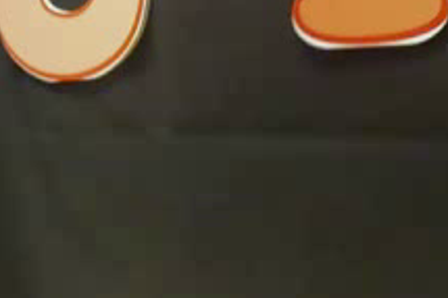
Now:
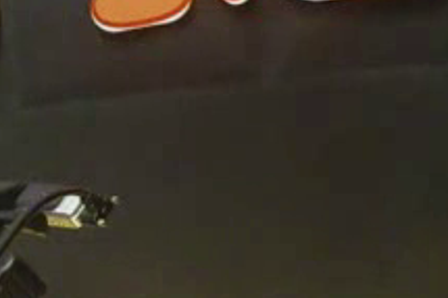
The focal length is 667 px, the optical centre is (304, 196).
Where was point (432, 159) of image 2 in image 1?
out of view
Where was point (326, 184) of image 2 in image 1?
out of view
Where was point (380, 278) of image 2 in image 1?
out of view
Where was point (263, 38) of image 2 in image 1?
out of view
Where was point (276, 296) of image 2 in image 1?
out of view
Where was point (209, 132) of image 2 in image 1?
out of view
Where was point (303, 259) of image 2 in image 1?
out of view
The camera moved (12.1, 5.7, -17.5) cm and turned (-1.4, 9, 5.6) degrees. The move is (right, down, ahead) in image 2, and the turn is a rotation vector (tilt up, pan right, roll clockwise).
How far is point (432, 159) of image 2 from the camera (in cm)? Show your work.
In image 1: out of view, so can't triangulate
Depth ≈ 57.6 cm
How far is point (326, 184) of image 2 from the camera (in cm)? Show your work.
In image 1: out of view, so can't triangulate
Depth ≈ 61.8 cm
